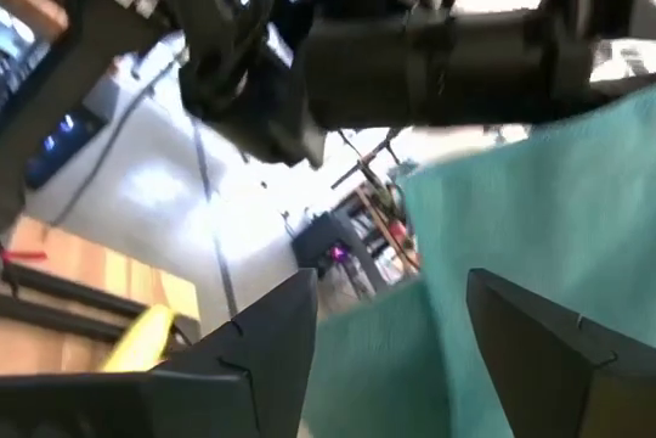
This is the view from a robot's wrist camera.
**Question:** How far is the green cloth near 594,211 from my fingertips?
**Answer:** 100 mm.

